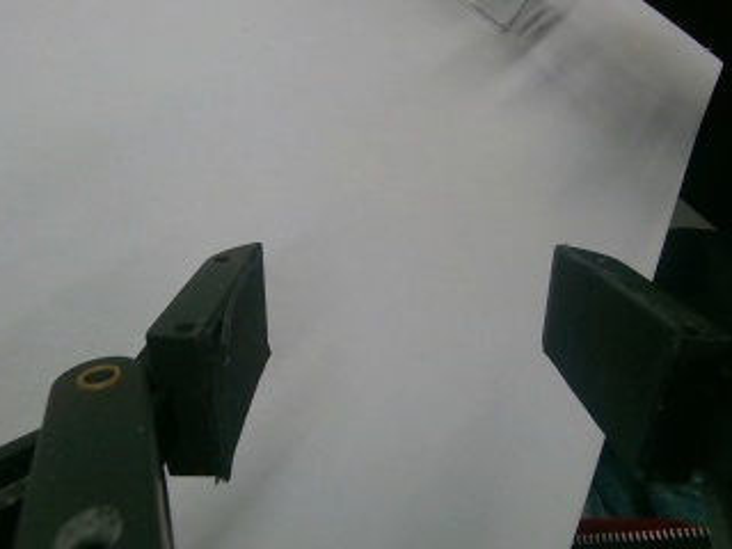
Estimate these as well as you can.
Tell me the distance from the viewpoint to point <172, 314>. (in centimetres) 7.6 cm
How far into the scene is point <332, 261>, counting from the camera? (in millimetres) 202 mm
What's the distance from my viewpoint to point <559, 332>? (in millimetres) 109 mm
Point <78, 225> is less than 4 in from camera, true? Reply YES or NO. NO
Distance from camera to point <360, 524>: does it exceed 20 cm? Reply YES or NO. NO
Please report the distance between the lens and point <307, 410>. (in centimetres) 16.8 cm
